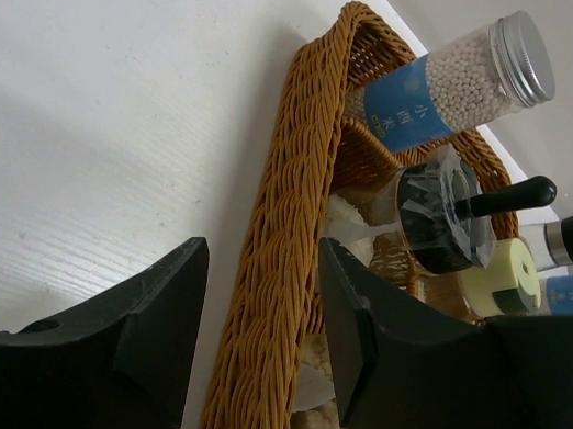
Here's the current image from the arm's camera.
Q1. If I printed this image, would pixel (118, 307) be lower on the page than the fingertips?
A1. Yes.

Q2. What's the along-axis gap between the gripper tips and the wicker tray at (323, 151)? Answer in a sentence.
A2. Along the gripper's pointing direction, the wicker tray at (323, 151) lies ahead of the fingertips by 9.3 centimetres.

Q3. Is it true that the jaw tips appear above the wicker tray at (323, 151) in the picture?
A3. No.

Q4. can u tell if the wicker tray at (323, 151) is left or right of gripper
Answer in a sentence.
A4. The wicker tray at (323, 151) is positioned to the gripper's right.

